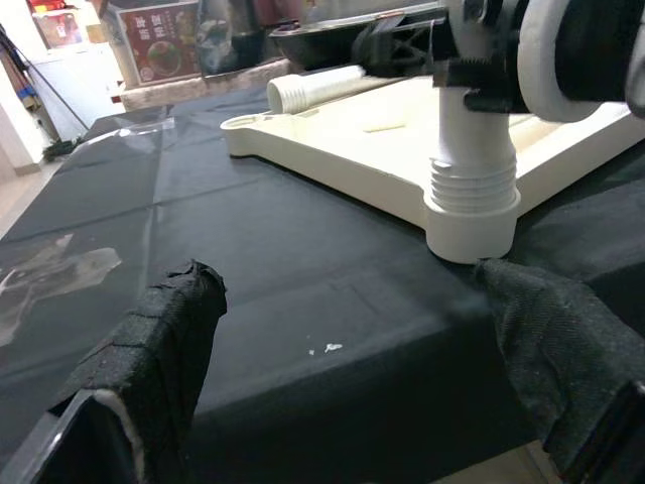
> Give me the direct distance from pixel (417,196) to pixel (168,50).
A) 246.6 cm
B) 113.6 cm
B
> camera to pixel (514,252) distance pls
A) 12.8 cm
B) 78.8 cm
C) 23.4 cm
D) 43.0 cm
C
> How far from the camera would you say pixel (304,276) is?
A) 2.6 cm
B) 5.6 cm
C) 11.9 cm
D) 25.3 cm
D
